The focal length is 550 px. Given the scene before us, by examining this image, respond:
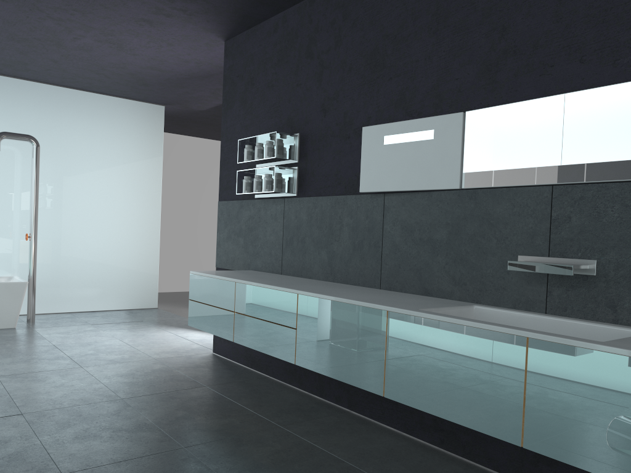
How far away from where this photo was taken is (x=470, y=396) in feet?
9.35

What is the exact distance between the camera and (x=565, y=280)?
3205 mm

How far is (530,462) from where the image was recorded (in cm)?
338

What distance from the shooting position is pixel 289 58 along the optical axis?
5.52 meters

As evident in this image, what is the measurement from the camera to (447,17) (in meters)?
3.95

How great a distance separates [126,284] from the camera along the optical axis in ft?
32.3

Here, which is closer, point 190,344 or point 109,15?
point 109,15

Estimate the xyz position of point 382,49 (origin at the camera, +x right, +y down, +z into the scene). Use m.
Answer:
(0.55, -1.62, 4.46)

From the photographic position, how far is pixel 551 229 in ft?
10.8

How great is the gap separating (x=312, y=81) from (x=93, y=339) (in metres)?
4.51

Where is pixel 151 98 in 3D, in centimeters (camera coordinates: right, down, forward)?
(-288, -265, 963)

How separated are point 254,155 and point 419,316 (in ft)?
11.0

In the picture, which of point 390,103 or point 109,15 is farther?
point 109,15

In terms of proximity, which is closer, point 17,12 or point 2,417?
point 2,417

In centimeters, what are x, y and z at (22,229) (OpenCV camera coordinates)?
(-471, -31, 879)

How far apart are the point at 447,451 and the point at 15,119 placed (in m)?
8.21

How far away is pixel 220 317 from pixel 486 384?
9.31ft

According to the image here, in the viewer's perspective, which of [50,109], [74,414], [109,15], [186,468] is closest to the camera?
[186,468]

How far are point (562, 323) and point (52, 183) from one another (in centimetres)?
839

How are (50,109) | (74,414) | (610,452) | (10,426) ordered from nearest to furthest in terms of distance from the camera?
(610,452)
(10,426)
(74,414)
(50,109)

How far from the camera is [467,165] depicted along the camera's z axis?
374cm

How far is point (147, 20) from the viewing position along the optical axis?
6011mm

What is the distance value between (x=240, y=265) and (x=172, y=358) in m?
1.35
